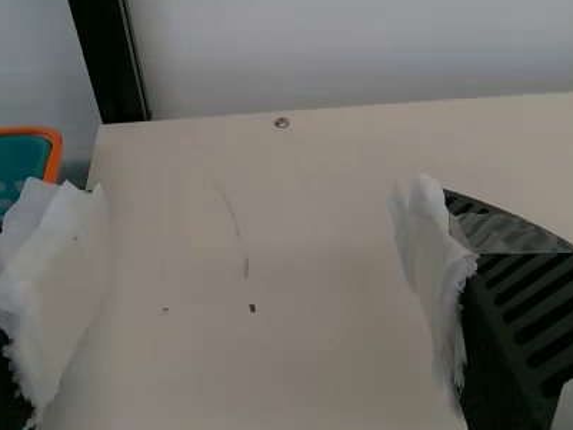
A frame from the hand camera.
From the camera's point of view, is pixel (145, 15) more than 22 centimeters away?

yes

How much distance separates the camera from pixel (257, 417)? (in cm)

33.0 centimeters

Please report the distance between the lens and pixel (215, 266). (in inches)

16.0 inches

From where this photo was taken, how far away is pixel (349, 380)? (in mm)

346 millimeters

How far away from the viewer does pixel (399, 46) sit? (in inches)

21.6 inches

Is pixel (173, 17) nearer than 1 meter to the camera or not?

yes

